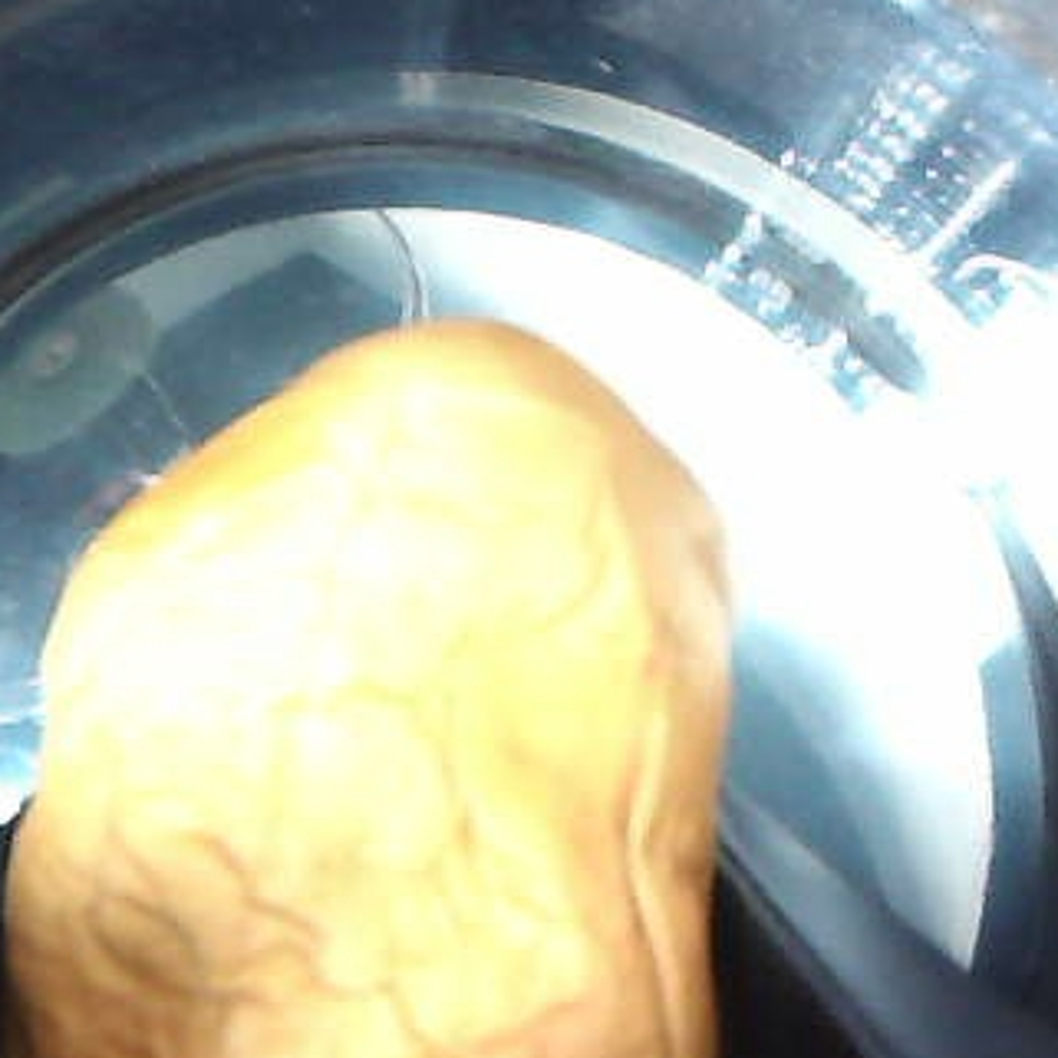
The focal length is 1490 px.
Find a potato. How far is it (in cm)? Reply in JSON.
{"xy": [370, 802], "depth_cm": 8.5}
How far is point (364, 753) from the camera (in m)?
0.086
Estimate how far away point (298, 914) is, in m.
0.083
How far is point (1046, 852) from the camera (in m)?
0.148
